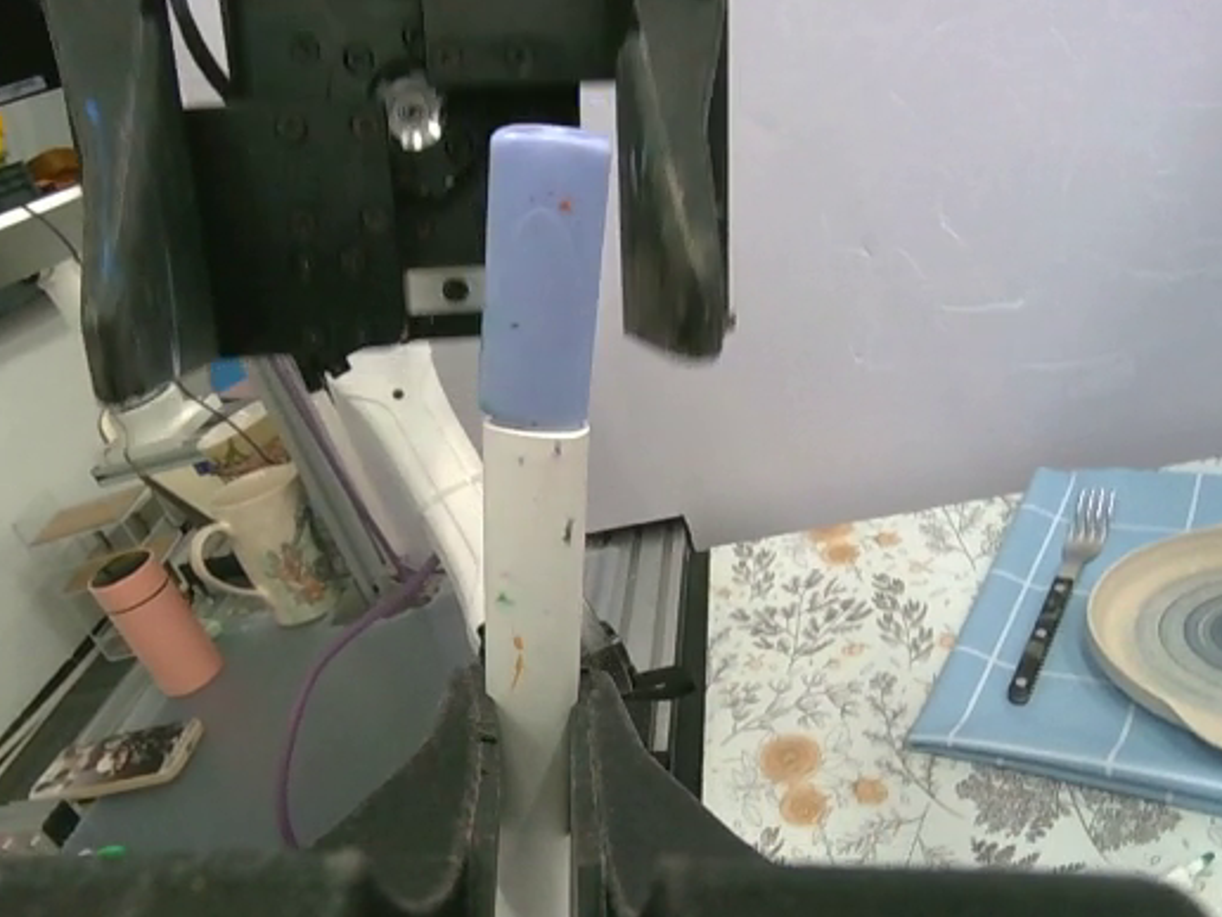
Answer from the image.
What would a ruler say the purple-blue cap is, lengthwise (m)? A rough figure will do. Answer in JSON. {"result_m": 0.03}
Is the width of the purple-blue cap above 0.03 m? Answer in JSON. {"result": false}
